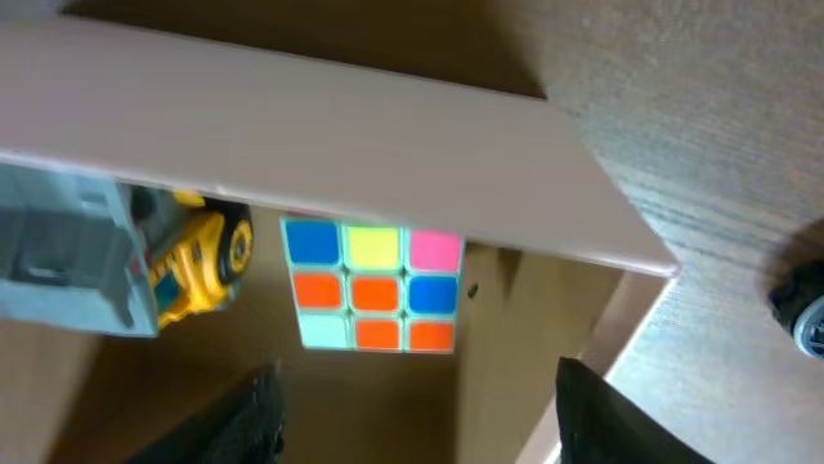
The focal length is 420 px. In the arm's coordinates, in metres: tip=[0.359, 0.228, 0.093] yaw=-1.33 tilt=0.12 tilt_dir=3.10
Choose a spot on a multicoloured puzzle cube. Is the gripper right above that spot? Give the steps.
Multicoloured puzzle cube: pixel (376, 275)
Where the gripper would land: (413, 268)
Offset right in the image ≈ -0.012 m
Offset up in the image ≈ -0.002 m
Image right, in the arm's axes = (cos(yaw), sin(yaw)) = (cos(-1.33), sin(-1.33)) = (0.238, -0.971)
Image up, in the arm's axes = (-sin(yaw), cos(yaw)) = (0.971, 0.238)
Move = offset right * image right + offset up * image up = -0.012 * (0.238, -0.971) + (-0.002) * (0.971, 0.238) = (-0.005, 0.011) m
New position = tip + move = (0.359, 0.228) + (-0.005, 0.011) = (0.354, 0.239) m
Distance to move = sqrt((-0.005)^2 + 0.011^2) = 0.012 m
Lined up (within 0.02 m)? 0.012 < 0.02, so yes
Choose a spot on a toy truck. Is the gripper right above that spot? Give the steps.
Toy truck: pixel (124, 255)
Where the gripper would land: (413, 268)
Offset right in the image ≈ -0.083 m
Offset up in the image ≈ 0.011 m
Image right, in the arm's axes = (cos(yaw), sin(yaw)) = (cos(-1.33), sin(-1.33)) = (0.238, -0.971)
Image up, in the arm's axes = (-sin(yaw), cos(yaw)) = (0.971, 0.238)
Move = offset right * image right + offset up * image up = -0.083 * (0.238, -0.971) + 0.011 * (0.971, 0.238) = (-0.009, 0.083) m
New position = tip + move = (0.359, 0.228) + (-0.009, 0.083) = (0.350, 0.311) m
Distance to move = sqrt((-0.009)^2 + 0.083^2) = 0.083 m
Lined up (within 0.02 m)? 0.083 >= 0.02, so no
